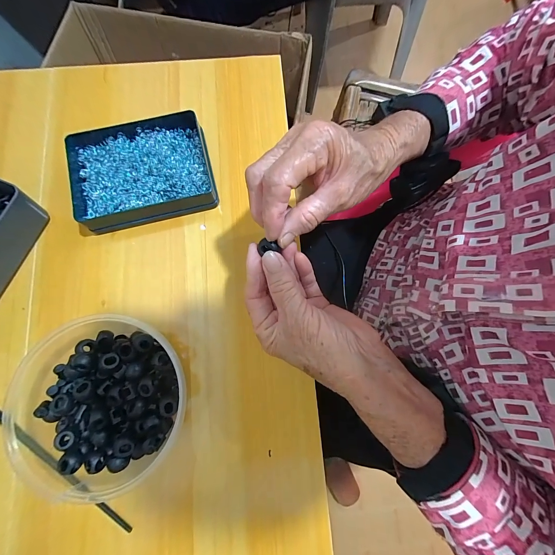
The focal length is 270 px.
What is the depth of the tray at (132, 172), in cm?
30.6
